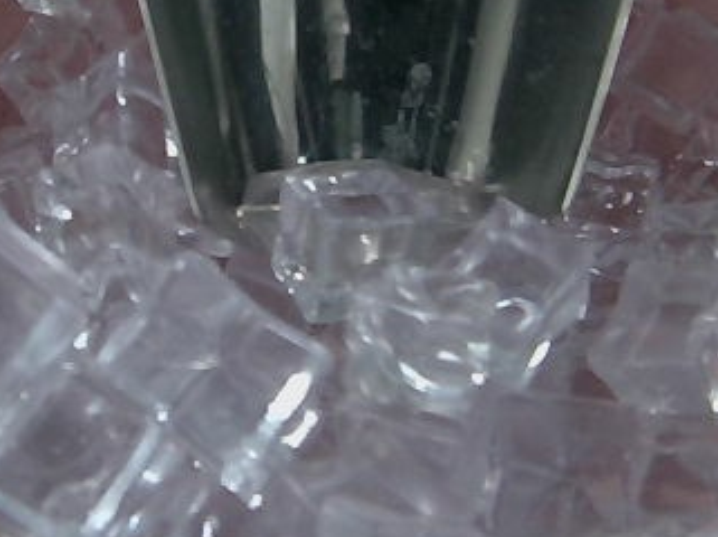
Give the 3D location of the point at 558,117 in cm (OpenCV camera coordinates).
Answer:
(3.3, -2.6, 17.9)

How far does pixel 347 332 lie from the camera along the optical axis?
0.568ft

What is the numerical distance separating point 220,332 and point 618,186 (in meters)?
0.103

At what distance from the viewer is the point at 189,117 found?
180 millimetres

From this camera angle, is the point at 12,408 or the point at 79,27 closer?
the point at 12,408

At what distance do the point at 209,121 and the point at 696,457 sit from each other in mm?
101

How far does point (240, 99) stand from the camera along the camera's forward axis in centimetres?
17.7

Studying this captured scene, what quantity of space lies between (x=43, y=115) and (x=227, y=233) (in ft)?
0.147

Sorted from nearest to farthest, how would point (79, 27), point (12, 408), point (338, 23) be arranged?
point (12, 408) < point (338, 23) < point (79, 27)

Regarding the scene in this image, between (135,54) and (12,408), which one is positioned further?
(135,54)

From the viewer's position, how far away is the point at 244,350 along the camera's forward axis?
0.512 feet

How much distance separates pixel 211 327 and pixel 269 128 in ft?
0.142

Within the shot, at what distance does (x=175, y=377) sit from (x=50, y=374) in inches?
0.71

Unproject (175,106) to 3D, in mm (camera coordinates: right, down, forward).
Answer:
(-32, -28, 179)

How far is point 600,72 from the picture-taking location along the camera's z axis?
0.173m

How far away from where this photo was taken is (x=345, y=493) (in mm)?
151

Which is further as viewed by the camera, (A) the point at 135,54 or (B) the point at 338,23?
(A) the point at 135,54

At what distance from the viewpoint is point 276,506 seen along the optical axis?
0.147 meters

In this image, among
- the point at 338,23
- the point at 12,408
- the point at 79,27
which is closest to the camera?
the point at 12,408

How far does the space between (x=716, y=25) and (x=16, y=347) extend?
0.168m

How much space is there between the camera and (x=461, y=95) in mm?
178

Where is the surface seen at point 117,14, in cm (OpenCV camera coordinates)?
(-4.8, -5.1, 20.1)

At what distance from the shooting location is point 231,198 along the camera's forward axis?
0.188m
